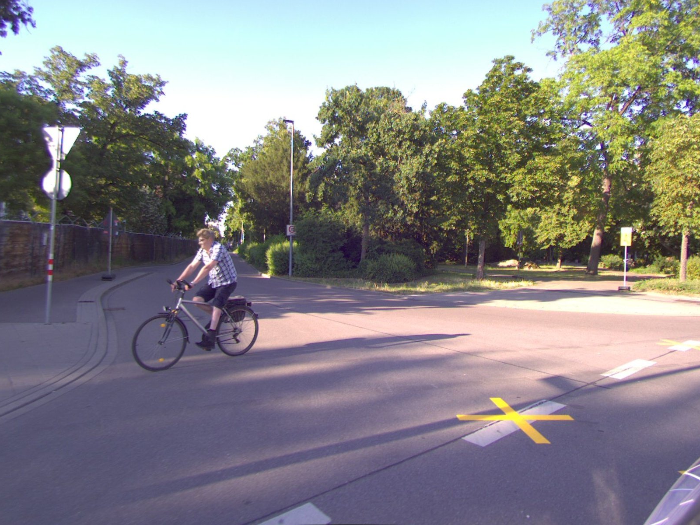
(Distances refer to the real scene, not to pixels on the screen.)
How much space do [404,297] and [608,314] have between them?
21.4ft

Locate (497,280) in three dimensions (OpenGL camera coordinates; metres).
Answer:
(7.86, -0.94, -23.14)

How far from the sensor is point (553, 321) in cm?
1006

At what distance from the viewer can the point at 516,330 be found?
8570 millimetres

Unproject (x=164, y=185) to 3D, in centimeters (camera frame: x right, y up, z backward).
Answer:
(-2471, 988, -5759)

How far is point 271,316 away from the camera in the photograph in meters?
9.84

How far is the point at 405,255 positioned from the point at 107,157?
18.8 metres

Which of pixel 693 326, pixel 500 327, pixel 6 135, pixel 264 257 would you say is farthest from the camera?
pixel 264 257

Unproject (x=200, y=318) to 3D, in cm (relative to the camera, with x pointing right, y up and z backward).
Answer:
(-206, -74, -598)

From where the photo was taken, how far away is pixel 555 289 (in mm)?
19097

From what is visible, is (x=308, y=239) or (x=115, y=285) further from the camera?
(x=308, y=239)

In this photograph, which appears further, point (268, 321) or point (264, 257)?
point (264, 257)

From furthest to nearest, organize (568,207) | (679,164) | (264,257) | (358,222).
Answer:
(568,207) → (264,257) → (358,222) → (679,164)

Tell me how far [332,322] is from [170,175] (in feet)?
177

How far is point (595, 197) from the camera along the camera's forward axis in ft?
89.0

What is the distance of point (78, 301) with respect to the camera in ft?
37.0

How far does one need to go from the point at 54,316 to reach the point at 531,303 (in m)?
13.0

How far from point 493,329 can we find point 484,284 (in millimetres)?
12799

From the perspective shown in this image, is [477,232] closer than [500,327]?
No

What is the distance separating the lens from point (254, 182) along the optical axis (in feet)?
117

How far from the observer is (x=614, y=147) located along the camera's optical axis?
78.5 ft

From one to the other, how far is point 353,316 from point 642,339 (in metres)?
5.69

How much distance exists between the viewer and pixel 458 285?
1993cm
